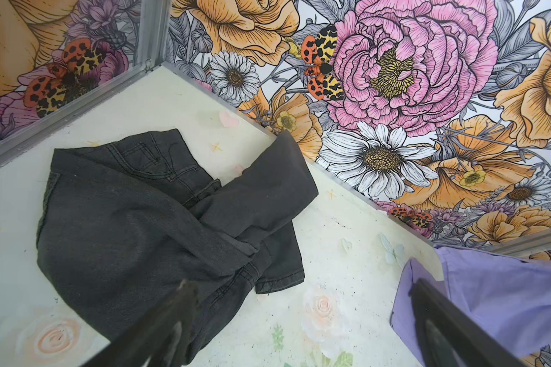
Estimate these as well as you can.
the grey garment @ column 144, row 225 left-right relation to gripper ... Left.
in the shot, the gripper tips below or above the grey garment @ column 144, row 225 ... Below.
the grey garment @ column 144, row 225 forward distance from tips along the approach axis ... 7 inches.
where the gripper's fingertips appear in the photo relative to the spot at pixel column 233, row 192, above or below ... Below.
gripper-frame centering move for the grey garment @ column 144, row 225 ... 8 inches to the left; 4 inches down.
